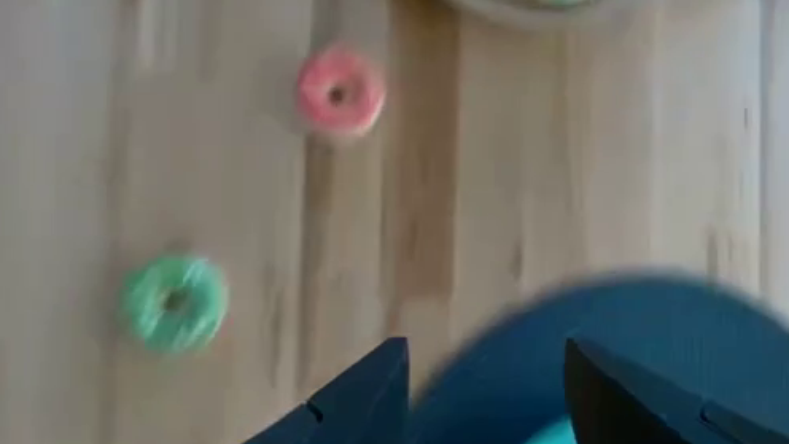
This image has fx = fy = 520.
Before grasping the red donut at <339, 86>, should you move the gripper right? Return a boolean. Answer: false
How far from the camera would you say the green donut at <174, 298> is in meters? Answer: 0.255 m
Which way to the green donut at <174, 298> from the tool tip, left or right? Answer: left
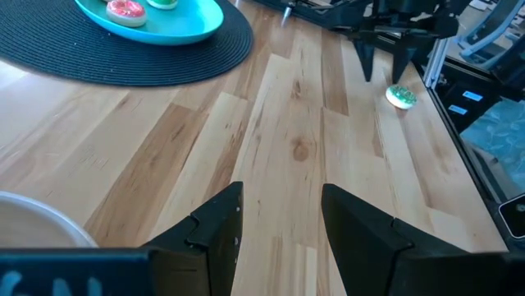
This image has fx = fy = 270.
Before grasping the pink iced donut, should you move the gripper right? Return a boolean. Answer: false
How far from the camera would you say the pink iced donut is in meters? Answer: 0.344 m
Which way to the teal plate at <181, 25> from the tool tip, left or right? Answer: left
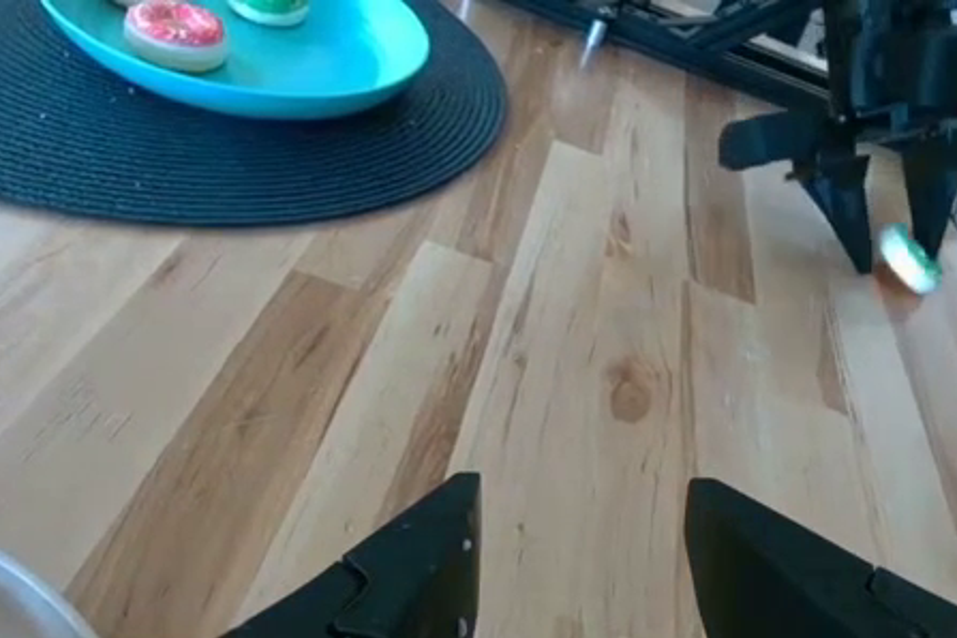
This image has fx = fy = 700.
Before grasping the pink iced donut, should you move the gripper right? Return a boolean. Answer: false
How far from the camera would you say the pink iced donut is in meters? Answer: 0.349 m
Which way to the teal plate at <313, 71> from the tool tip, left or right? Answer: left
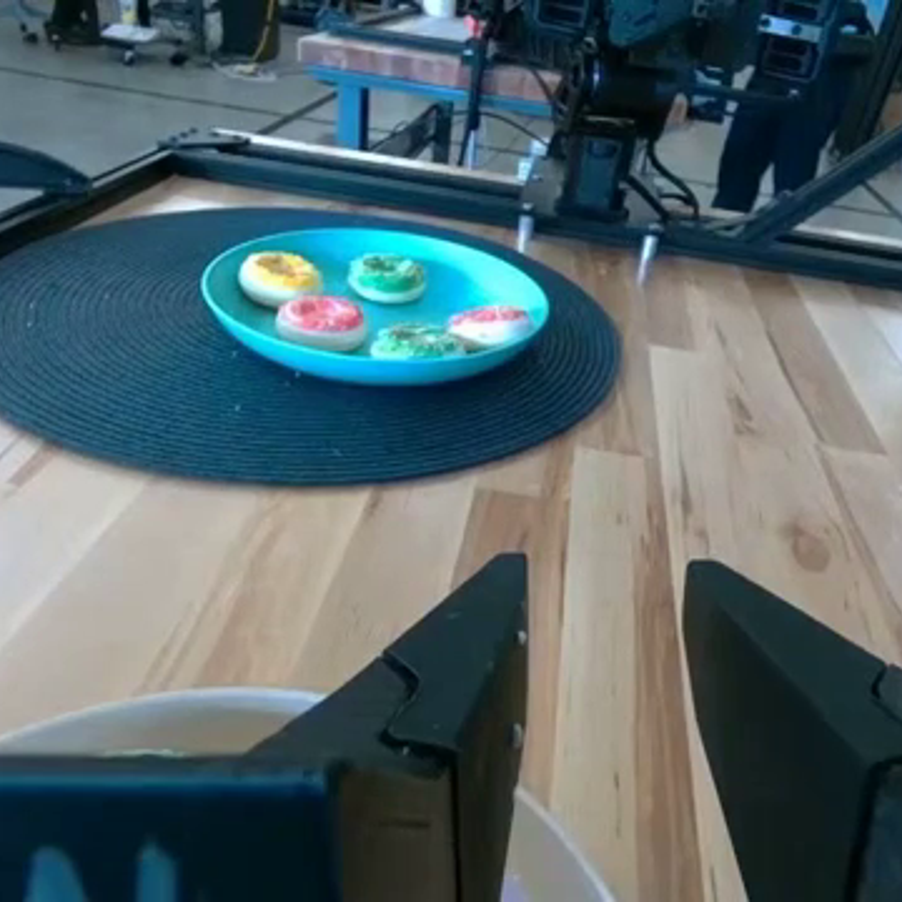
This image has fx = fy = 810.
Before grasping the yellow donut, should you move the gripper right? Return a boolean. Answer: false
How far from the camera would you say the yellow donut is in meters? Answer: 0.496 m
